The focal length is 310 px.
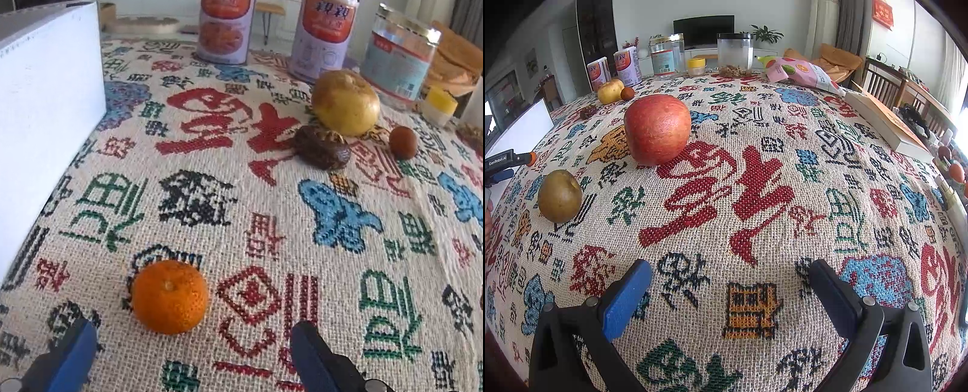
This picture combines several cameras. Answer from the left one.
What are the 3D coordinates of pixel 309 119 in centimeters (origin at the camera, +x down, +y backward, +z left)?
(-7.3, -28.4, -6.5)

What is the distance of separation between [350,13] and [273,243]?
0.283 metres

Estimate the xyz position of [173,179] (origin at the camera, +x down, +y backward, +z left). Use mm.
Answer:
(-11, -192, 42)

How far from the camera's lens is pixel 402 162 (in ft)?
0.875

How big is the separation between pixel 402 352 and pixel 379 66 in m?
0.339

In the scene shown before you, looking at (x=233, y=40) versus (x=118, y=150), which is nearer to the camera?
(x=118, y=150)

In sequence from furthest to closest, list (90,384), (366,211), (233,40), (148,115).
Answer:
(233,40), (148,115), (366,211), (90,384)

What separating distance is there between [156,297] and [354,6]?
35.4cm

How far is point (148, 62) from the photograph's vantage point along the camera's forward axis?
33.2 cm

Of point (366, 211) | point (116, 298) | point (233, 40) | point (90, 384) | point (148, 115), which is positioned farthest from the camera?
point (233, 40)

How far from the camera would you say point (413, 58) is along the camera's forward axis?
0.317 m

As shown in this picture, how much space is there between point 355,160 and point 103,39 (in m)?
0.395

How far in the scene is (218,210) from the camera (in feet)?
0.588

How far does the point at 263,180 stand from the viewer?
8.14 inches

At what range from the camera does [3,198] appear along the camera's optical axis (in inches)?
4.53

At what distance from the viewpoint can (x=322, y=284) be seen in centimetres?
15.6

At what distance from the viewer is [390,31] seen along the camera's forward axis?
0.316 m

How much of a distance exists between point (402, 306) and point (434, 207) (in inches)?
4.62

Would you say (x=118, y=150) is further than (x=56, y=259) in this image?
Yes

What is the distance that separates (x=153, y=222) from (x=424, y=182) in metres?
0.235

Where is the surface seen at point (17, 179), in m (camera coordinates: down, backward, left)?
(-0.012, -0.126, 0.111)

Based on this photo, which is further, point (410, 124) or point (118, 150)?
point (410, 124)

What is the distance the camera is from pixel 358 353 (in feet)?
0.427
